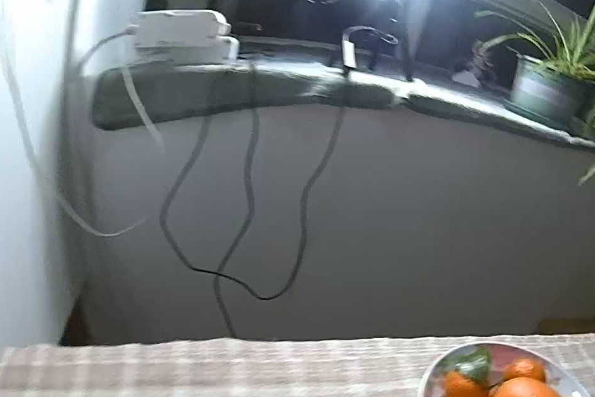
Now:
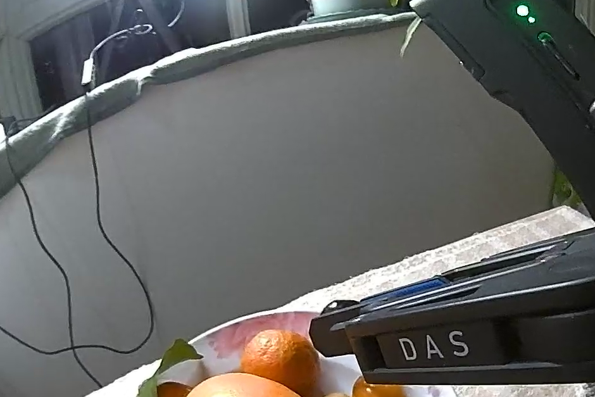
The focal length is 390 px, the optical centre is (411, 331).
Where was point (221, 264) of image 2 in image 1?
[372, 264]
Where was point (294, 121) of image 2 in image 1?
[479, 186]
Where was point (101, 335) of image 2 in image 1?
[248, 275]
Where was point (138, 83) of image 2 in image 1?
[395, 97]
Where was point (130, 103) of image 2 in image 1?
[380, 108]
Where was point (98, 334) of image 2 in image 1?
[246, 273]
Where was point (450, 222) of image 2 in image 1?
[533, 300]
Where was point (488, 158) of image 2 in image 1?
[579, 264]
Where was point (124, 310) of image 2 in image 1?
[276, 263]
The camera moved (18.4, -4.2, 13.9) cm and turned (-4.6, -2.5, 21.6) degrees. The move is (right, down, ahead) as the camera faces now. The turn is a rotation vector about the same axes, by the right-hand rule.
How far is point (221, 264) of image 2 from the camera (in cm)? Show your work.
Same point in image 1: (372, 264)
Lens distortion: too large to triangulate
Depth ≈ 49.8 cm
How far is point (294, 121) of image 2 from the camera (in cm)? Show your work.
Same point in image 1: (479, 186)
Lens distortion: too large to triangulate
Depth ≈ 43.4 cm
